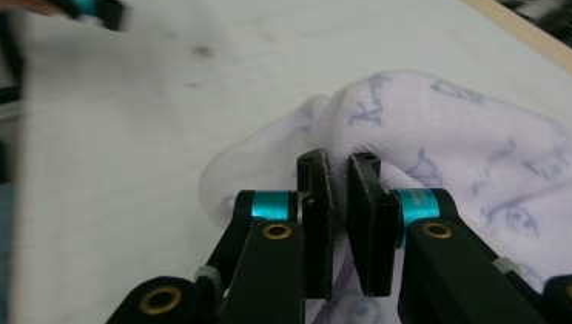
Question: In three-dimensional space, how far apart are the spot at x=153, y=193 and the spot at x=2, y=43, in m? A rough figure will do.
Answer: 0.27

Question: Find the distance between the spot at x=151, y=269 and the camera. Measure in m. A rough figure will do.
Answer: 0.22

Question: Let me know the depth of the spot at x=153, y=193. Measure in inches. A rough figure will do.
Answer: 10

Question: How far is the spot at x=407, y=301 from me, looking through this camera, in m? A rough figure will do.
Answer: 0.07

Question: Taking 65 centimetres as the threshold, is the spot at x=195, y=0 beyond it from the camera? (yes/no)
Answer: no

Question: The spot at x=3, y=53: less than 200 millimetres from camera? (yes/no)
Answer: no

